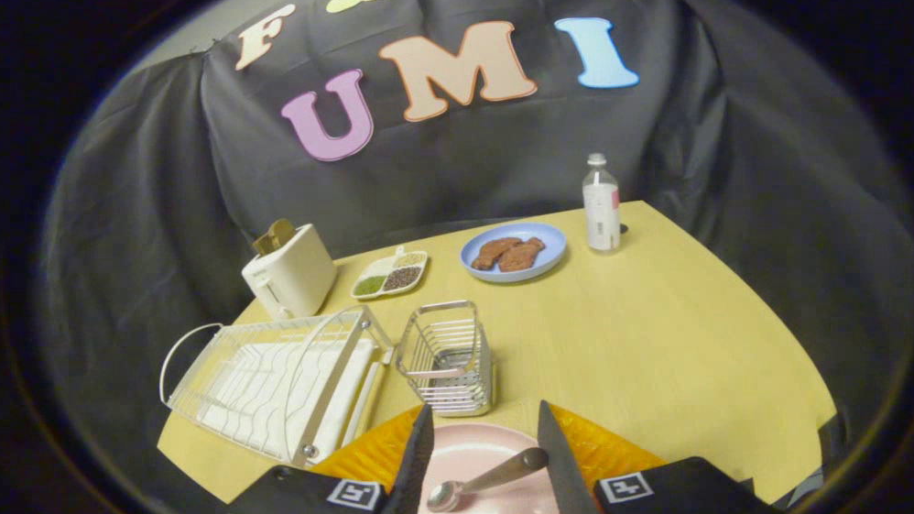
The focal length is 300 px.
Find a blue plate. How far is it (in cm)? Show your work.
Location: (521, 231)
Opposite edges: (460, 259), (565, 246)
Size in pixels = sqrt((565 - 460)^2 + (259 - 246)^2) = 106 px
Real size: about 21.0 cm
Distance from the camera = focal length * real size / size in pixels = 300 * 21.0 / 106 = 59.4 cm
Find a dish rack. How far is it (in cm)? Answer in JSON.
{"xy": [273, 391], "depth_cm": 38.0}
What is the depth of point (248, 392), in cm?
38.7
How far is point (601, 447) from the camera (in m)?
0.095
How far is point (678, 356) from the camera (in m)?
0.301
